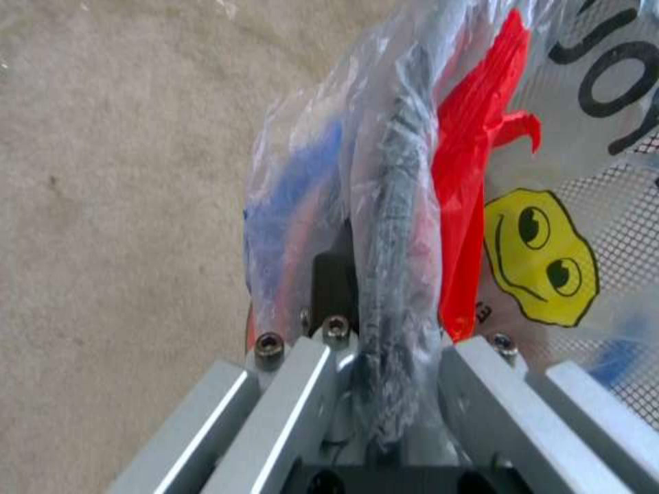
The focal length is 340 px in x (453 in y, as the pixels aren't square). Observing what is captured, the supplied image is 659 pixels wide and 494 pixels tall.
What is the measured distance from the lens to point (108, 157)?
482 mm

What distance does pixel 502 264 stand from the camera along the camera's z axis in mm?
224

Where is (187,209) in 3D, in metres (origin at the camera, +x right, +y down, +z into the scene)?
(-0.211, -0.037, 0.503)

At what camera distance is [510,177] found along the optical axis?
200mm

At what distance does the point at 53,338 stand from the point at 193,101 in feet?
1.079

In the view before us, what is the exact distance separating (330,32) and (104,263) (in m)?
0.576

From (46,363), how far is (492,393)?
1.585 feet

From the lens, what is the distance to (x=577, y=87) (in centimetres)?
14.6

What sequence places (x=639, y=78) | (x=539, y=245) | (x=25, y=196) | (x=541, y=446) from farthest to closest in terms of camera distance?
(x=25, y=196), (x=539, y=245), (x=639, y=78), (x=541, y=446)

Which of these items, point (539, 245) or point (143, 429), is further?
point (143, 429)

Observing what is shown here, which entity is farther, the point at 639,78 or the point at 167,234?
the point at 167,234

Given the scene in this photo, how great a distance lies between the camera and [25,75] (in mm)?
471

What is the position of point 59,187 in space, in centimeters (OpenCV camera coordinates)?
(-35.9, -5.4, 44.5)

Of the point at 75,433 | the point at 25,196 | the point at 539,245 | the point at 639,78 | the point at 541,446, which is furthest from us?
the point at 25,196

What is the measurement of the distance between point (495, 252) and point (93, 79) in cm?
58.2

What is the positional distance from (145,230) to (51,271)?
0.111 m

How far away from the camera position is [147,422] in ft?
1.320

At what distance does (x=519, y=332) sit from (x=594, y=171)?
8.8cm

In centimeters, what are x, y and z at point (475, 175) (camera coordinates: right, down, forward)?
(4.7, -1.6, 10.8)

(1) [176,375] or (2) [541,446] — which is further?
(1) [176,375]

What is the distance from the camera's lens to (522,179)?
0.648 ft

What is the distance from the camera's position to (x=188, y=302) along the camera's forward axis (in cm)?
46.3

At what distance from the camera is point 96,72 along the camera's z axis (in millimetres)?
514
